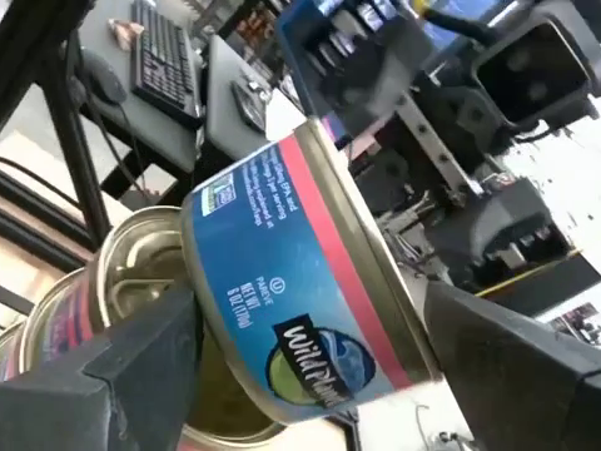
- How far from the tips of my gripper is the can at [312, 317]? Give it in centimeters.
- 1.9 cm.
